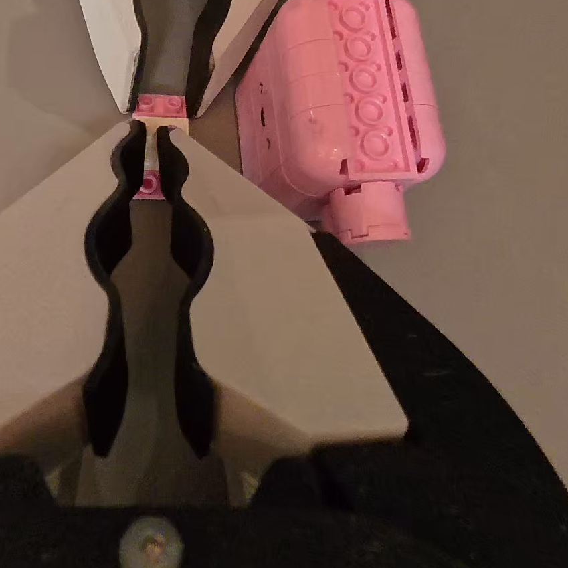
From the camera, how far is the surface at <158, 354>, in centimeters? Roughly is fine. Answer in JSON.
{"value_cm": 15}
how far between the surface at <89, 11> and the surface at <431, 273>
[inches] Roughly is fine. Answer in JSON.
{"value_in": 5}
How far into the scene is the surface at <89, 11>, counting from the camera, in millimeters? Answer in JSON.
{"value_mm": 119}
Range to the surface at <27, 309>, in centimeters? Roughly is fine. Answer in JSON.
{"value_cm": 8}
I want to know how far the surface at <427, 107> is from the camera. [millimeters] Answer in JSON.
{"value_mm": 125}
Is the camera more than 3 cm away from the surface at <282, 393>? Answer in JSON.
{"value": true}
